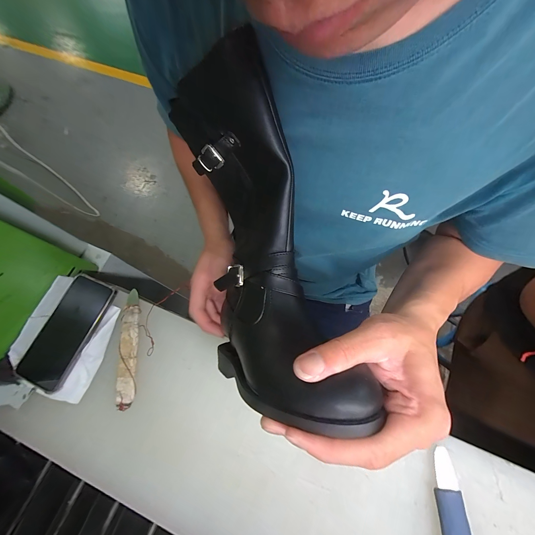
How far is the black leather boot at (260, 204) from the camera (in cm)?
22.1
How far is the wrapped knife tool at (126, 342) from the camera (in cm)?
35.9
